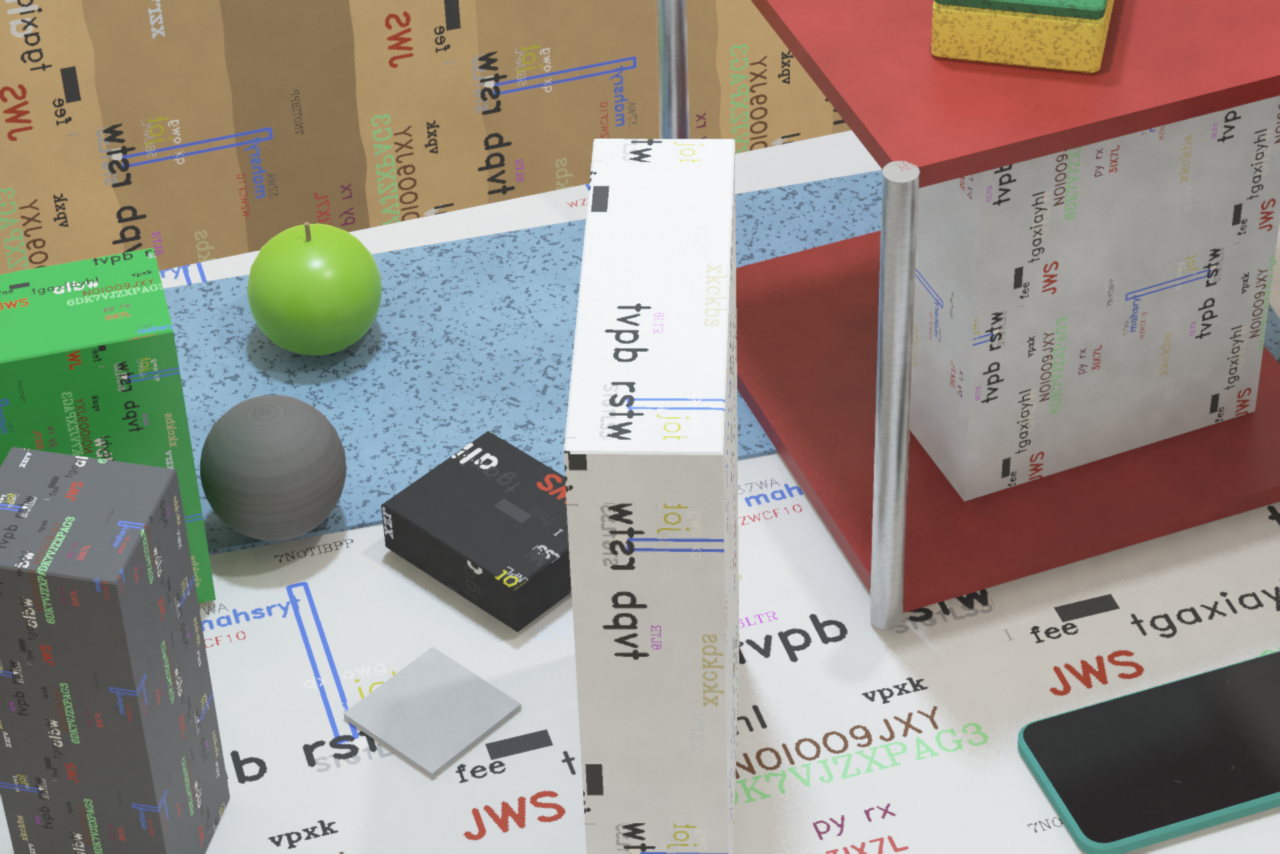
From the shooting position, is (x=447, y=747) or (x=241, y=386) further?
(x=241, y=386)

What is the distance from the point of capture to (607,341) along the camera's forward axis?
43.90 inches

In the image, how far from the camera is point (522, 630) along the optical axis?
1396 mm

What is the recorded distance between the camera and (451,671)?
1372mm

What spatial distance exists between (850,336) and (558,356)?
14.4 centimetres

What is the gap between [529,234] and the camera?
5.301 feet

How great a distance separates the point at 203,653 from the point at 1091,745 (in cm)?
37.4

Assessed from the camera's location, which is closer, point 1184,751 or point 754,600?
point 1184,751

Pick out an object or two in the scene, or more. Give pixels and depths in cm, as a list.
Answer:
- tile (432,712): 135.3 cm

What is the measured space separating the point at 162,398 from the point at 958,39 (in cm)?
36.8

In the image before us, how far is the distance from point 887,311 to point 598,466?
23.7 cm

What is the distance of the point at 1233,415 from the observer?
1471 millimetres

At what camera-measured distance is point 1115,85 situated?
127.5cm

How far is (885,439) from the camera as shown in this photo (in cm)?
131.5

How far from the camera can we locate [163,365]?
4.333 ft

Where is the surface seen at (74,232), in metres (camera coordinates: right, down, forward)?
(-0.361, -0.124, 1.995)

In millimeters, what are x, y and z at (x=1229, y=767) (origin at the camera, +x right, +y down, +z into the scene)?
(247, 143, 1309)

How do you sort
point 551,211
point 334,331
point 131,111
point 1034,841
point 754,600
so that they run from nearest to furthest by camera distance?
1. point 1034,841
2. point 754,600
3. point 334,331
4. point 551,211
5. point 131,111
